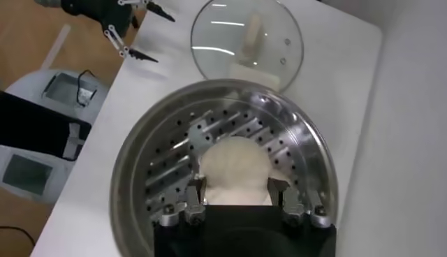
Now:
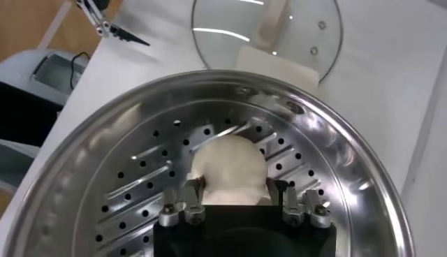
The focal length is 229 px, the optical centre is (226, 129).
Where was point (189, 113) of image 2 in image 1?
[199, 108]
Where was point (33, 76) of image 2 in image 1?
[44, 93]
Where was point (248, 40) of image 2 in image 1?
[234, 54]
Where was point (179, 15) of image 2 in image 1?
[181, 36]
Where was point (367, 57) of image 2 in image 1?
[323, 63]
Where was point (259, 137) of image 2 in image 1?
[246, 121]
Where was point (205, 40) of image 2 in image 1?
[201, 56]
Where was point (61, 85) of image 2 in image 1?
[67, 100]
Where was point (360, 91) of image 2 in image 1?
[319, 89]
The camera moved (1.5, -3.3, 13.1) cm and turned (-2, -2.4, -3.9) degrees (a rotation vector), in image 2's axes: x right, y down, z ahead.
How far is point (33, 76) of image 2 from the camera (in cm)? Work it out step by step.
Match in image 1: (44, 93)
Lens distortion: small
Corrected for the turn = (44, 93) rotated by (2, 2.4, 3.9) degrees = (61, 74)
Shift in x = 61 − 33 = 28 px
Pixels from centre = 61 − 226 = -165 px
Depth = (focal length × move right − pixels from centre × move ahead) / shift = (229 × 1.5 − (-165) × 13.1) / 28 = (343.5 − (-2161.5)) / 28 = 2505 / 28 = 89.5 cm
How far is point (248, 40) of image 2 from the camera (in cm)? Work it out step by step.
Match in image 1: (234, 54)
Lens distortion: small
Corrected for the turn = (234, 54) rotated by (2, 2.4, 3.9) degrees = (249, 46)
Shift in y = 46 − 40 = 6 px, too small to triangulate
Estimated depth ≈ 41.9 cm
